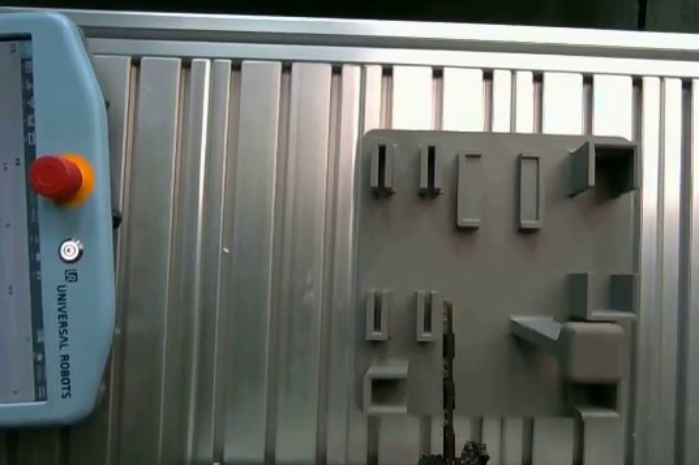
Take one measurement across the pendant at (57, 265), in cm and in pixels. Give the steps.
Real size ≈ 28.9 cm
Endpoints: (57, 13), (57, 423)
Size in the image = 423 - 13 = 410 px
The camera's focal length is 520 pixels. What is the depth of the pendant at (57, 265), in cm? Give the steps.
Distance = focal length * real size / size in the image = 520 * 28.9 / 410 = 36.7 cm
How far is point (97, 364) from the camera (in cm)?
35.8
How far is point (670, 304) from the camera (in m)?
0.40
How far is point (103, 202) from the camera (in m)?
0.36
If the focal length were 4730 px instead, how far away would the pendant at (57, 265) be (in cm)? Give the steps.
Distance = focal length * real size / size in the image = 4730 * 28.9 / 410 = 333.4 cm
